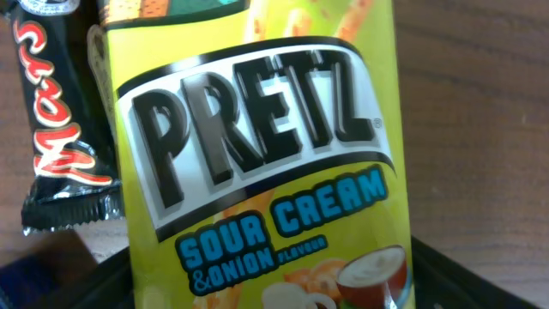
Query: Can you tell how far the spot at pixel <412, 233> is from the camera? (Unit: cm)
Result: approximately 10.2 cm
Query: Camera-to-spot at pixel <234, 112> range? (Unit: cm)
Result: approximately 6.3 cm
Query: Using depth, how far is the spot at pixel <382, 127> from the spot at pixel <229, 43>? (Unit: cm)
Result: approximately 4.1 cm
